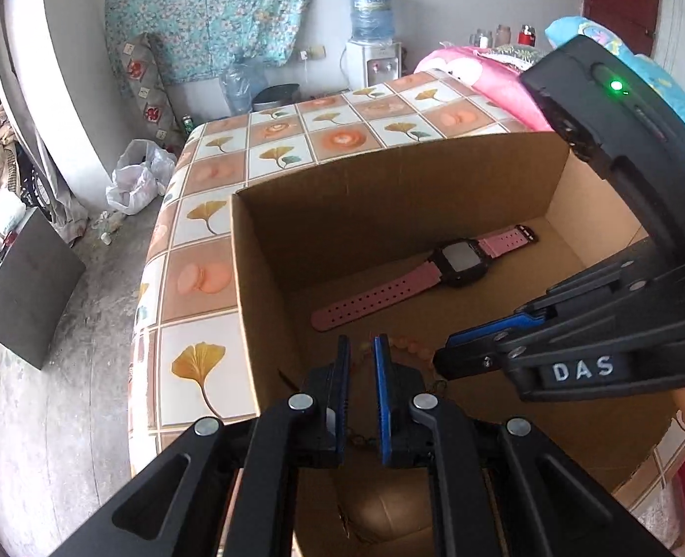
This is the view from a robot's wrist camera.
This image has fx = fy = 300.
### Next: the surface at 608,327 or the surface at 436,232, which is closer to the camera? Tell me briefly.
The surface at 608,327, I think.

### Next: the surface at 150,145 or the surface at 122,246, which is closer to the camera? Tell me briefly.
The surface at 122,246, I think.

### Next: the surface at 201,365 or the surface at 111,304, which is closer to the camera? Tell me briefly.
The surface at 201,365, I think.

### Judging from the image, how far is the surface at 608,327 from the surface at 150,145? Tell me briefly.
Somewhere around 182.1 cm.

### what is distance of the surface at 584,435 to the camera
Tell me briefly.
Approximately 15.2 cm.

